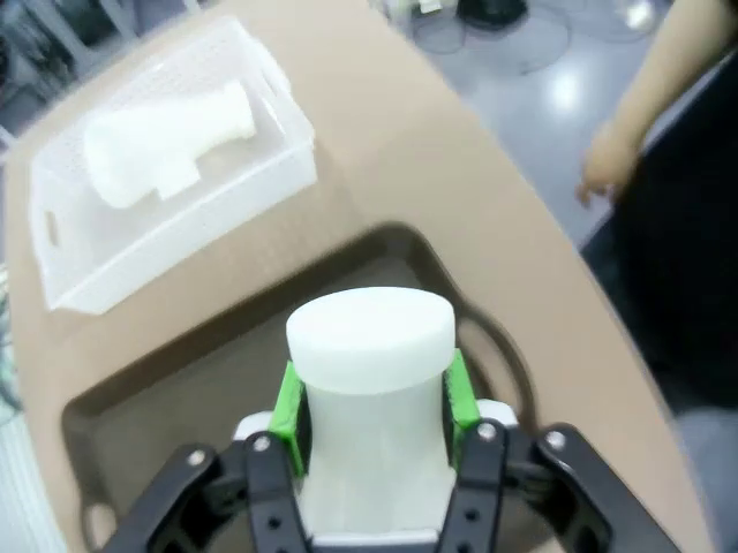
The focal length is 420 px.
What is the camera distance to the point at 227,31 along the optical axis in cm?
36.9

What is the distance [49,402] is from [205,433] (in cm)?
20.7

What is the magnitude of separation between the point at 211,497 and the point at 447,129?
0.38 m

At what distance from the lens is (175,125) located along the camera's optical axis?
13.68 inches

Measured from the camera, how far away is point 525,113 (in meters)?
1.35

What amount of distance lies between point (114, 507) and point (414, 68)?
0.55 metres

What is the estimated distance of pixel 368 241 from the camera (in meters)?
0.33

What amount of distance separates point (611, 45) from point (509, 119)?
784 millimetres

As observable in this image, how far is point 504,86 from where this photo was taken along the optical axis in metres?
1.39

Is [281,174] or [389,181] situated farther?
[389,181]

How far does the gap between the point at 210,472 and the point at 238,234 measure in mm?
308

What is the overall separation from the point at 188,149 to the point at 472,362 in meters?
0.32

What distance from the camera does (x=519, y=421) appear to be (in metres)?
0.29

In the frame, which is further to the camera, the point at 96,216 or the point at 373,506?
the point at 96,216

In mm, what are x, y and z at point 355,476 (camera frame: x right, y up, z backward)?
(-5, -61, -125)

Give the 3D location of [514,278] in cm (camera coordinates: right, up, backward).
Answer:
(12.3, 0.7, -34.2)

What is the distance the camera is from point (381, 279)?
1.131ft

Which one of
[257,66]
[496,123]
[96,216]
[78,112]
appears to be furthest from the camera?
[496,123]

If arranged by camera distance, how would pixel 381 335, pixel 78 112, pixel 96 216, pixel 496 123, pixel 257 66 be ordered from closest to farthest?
pixel 381 335
pixel 257 66
pixel 96 216
pixel 78 112
pixel 496 123

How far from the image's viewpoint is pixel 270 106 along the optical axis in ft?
1.29

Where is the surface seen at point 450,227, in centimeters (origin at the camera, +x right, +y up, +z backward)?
(7.0, 5.2, -36.0)

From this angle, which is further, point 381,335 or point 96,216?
point 96,216

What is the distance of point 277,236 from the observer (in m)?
0.37
